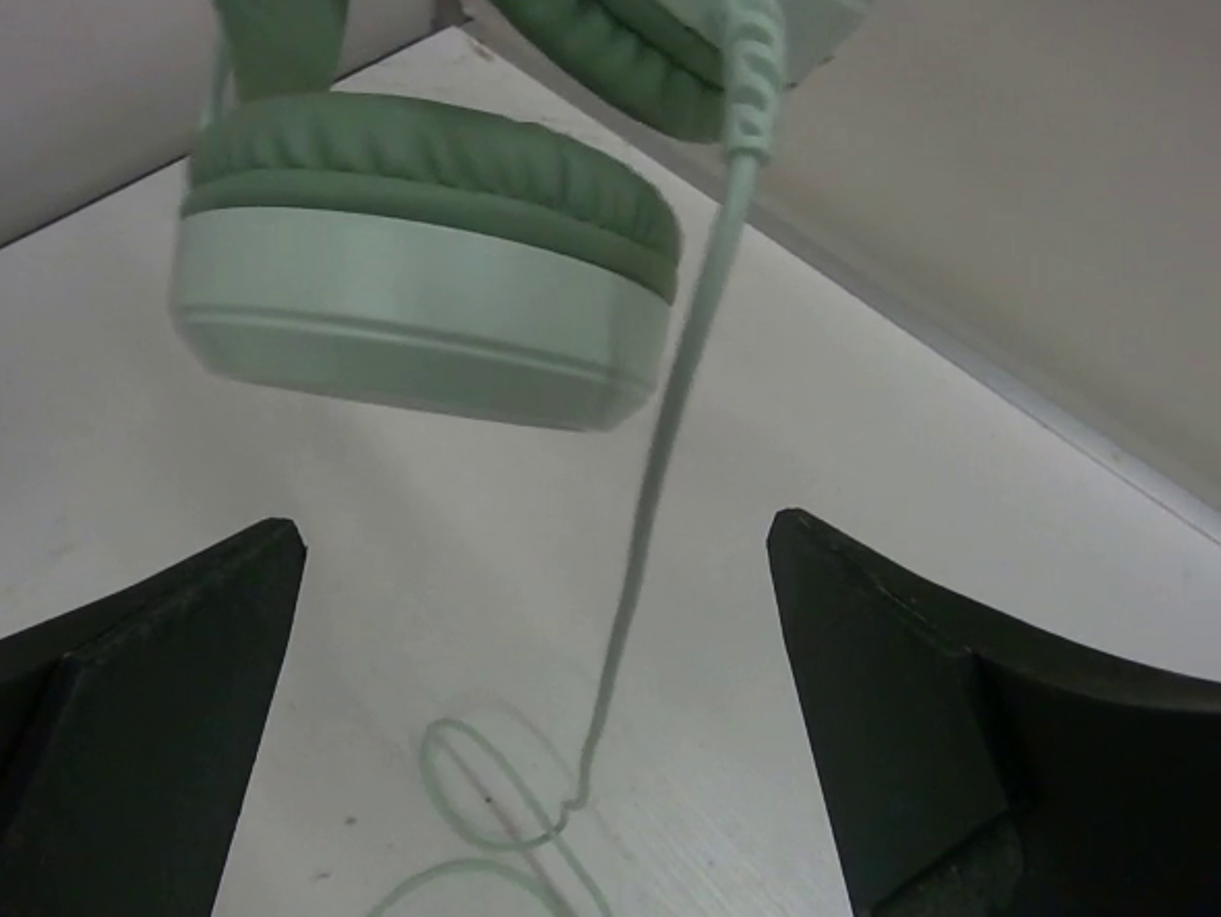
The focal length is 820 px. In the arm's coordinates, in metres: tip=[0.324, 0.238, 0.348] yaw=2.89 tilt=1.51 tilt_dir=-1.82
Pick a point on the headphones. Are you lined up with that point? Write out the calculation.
Headphones: at (385, 249)
Where the gripper would land if lowered vertically: (543, 848)
Offset right in the picture: about -0.022 m
Offset up in the picture: about 0.023 m
Picture right, in the arm's axes = (cos(yaw), sin(yaw)) = (cos(2.89), sin(2.89)) = (-0.969, 0.249)
Picture up, in the arm's axes = (-sin(yaw), cos(yaw)) = (-0.249, -0.969)
Move = offset right * picture right + offset up * picture up = -0.022 * (-0.969, 0.249) + 0.023 * (-0.249, -0.969) = (0.016, -0.028) m
Target = tip + move = (0.324, 0.238) + (0.016, -0.028) = (0.340, 0.210) m
Length of the move = sqrt(0.016^2 + (-0.028)^2) = 0.032 m
Lined up (within 0.02 m)? 0.032 >= 0.02, so no
